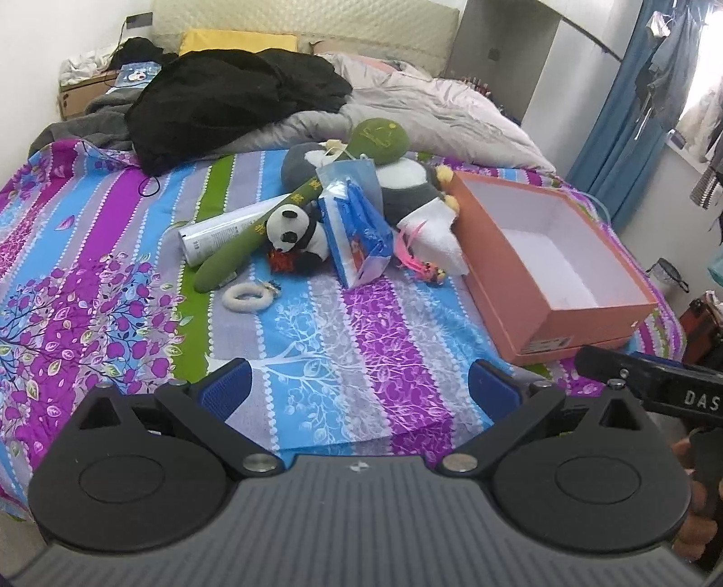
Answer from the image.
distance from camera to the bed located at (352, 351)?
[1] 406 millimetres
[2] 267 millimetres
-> [1]
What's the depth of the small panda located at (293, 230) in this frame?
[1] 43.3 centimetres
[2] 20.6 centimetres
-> [1]
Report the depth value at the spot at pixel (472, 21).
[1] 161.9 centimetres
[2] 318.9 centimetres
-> [1]
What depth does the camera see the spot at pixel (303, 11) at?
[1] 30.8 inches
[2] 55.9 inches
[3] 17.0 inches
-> [2]
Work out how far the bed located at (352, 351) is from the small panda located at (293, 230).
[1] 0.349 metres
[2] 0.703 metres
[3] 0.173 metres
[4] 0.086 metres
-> [3]
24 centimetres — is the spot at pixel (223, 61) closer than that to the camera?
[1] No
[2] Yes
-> [1]
